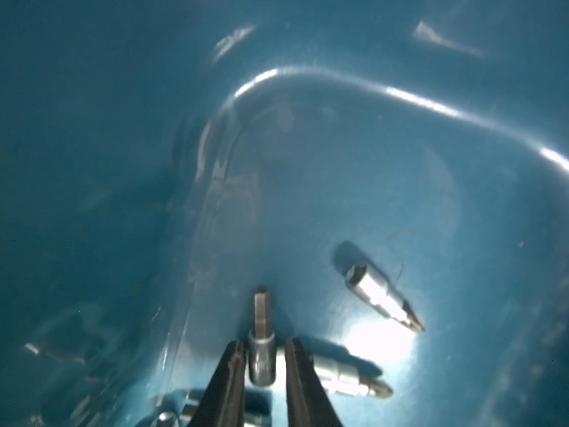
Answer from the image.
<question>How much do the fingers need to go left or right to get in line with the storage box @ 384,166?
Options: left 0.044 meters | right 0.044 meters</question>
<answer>right 0.044 meters</answer>
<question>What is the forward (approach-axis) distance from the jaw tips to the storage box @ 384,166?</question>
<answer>0.016 meters</answer>
